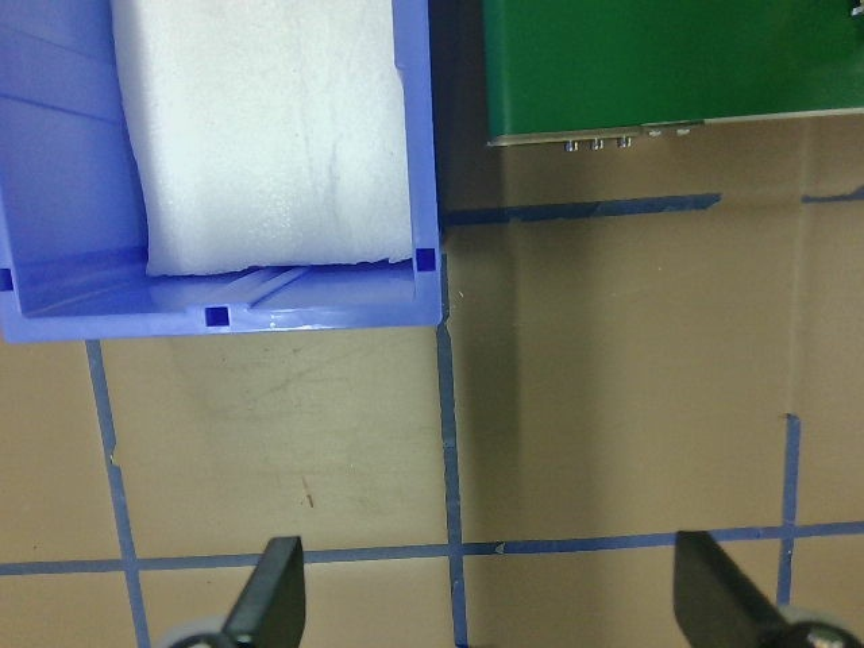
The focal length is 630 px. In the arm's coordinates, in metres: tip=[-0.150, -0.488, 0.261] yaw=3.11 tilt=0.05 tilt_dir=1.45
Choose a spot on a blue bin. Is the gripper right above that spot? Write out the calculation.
Blue bin: at (73, 226)
Where the gripper would land: (458, 348)
Error right in the image: about -0.200 m
Error up in the image: about 0.086 m
Image right, in the arm's axes = (cos(yaw), sin(yaw)) = (cos(3.11), sin(3.11)) = (-1.000, 0.032)
Image up, in the arm's axes = (-sin(yaw), cos(yaw)) = (-0.032, -1.000)
Move = error right * image right + error up * image up = -0.200 * (-1.000, 0.032) + 0.086 * (-0.032, -1.000) = (0.197, -0.092) m
New position = tip + move = (-0.150, -0.488) + (0.197, -0.092) = (0.047, -0.580) m
Distance to move = sqrt(0.197^2 + (-0.092)^2) = 0.217 m
Lined up (within 0.02 m)? 0.217 >= 0.02, so no
